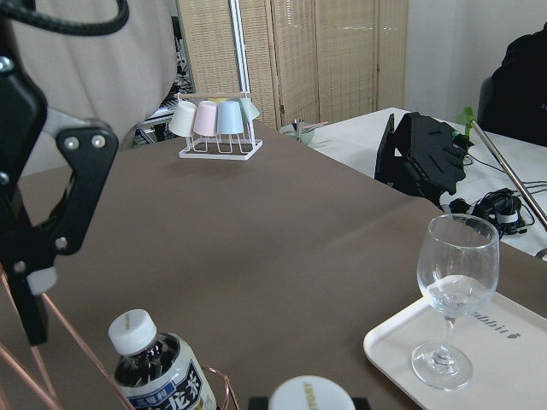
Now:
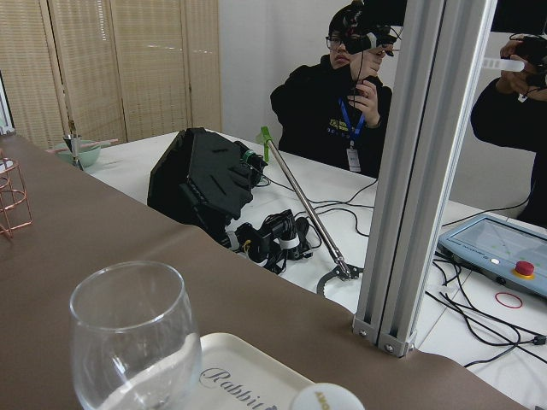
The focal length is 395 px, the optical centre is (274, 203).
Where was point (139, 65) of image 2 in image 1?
[334, 51]
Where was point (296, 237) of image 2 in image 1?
[515, 213]
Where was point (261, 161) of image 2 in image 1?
[467, 142]
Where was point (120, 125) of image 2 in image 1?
[315, 107]
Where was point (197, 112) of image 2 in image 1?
[383, 91]
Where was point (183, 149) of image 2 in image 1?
[398, 131]
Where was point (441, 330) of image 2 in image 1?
out of view
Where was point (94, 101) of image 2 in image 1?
[298, 87]
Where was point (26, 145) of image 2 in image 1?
[265, 129]
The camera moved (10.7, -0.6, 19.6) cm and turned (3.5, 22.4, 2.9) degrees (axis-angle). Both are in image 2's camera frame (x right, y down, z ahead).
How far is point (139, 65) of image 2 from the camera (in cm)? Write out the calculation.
In image 1: (334, 51)
Lens distortion: small
Without the rotation = (334, 51) rotated by (-3.5, -22.4, -2.9) degrees = (170, 77)
Parallax in x = 170 - 139 = 31 px
Pixels from centre = 170 - 274 = -104 px
Depth = (focal length * move right - pixels from centre * move ahead) / parallax = (395 * 10.7 - (-104) * 19.6) / 31 = (4226.5 - (-2038.4)) / 31 = 6264.9 / 31 = 202.1 cm
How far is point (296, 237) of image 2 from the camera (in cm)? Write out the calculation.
In image 1: (515, 213)
Lens distortion: small
Without the rotation = (515, 213) rotated by (-3.5, -22.4, -2.9) degrees = (338, 227)
Parallax in x = 338 - 296 = 42 px
Pixels from centre = 338 - 274 = 64 px
Depth = (focal length * move right - pixels from centre * move ahead) / parallax = (395 * 10.7 - 64 * 19.6) / 42 = (4226.5 - 1254.4) / 42 = 2972.1 / 42 = 70.8 cm
